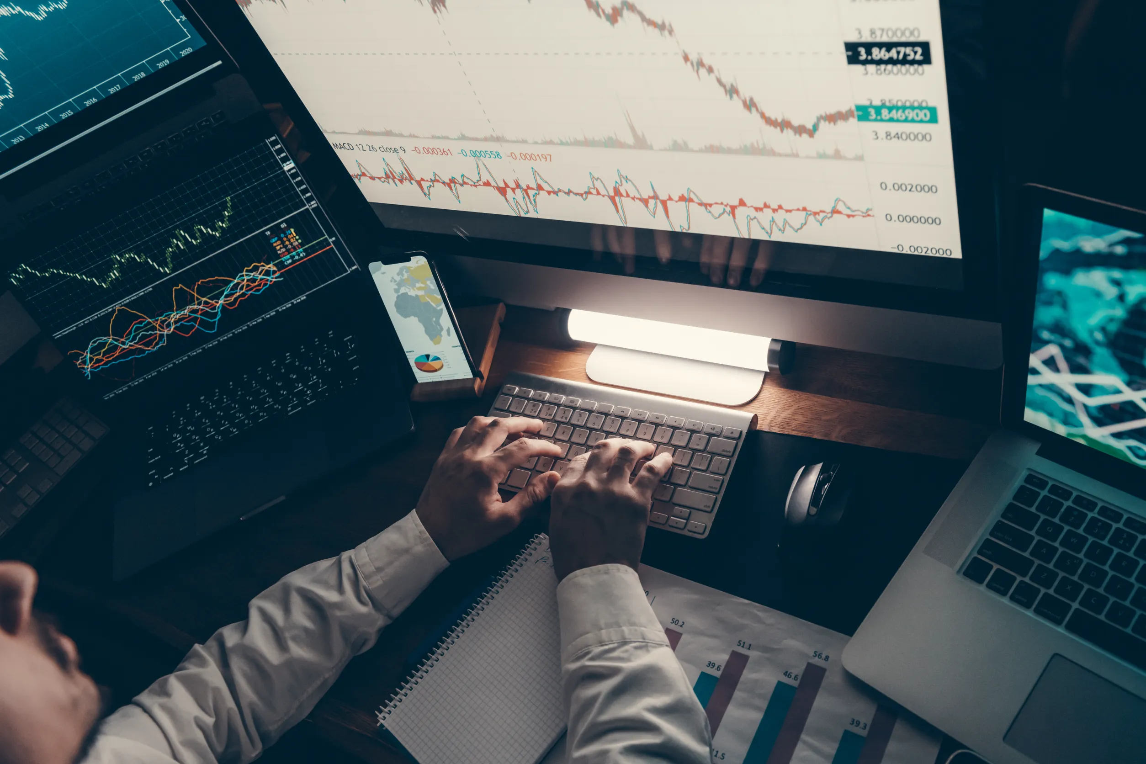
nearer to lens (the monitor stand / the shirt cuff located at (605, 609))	shirt cuff
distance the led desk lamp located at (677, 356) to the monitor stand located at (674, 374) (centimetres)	2.4
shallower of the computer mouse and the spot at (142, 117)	computer mouse
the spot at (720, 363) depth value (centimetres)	110.6
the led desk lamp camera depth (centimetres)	113.6
